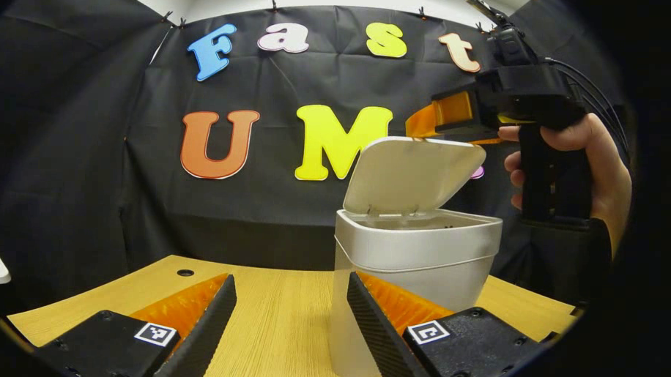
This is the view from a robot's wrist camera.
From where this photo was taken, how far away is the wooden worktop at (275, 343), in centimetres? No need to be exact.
31 centimetres.

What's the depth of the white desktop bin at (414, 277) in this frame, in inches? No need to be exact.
8 inches.

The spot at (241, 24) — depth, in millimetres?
750 millimetres.

